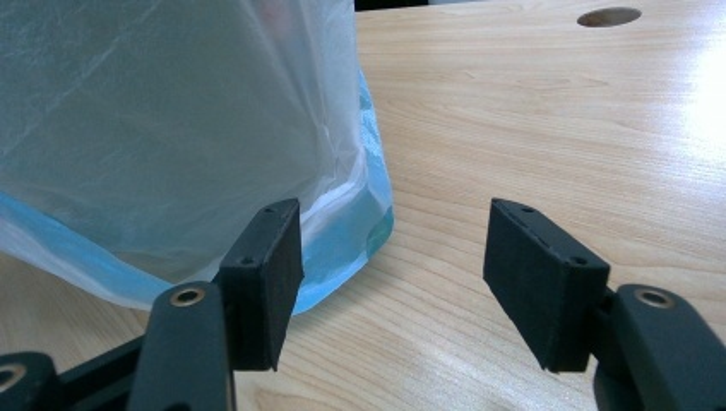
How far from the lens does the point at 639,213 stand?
6.69 inches

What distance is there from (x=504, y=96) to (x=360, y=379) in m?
0.23

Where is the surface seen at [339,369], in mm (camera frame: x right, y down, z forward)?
(-9, 66, 150)

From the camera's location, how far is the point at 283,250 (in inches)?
3.44

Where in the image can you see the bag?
[172,110]

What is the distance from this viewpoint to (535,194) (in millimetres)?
196

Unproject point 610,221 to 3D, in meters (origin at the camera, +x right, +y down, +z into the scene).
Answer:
(0.114, 0.008, 0.171)

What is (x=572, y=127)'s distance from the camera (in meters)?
0.23

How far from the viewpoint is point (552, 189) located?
0.642 feet

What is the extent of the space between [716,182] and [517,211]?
0.15 m

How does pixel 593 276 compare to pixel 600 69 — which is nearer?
pixel 593 276

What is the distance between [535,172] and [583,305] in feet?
0.50

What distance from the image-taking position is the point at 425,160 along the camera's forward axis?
0.799 ft

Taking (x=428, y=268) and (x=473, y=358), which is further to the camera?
(x=428, y=268)

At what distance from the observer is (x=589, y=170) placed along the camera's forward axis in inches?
7.81

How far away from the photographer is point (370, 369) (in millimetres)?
147

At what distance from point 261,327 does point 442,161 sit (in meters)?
0.19

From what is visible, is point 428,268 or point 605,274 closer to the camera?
point 605,274
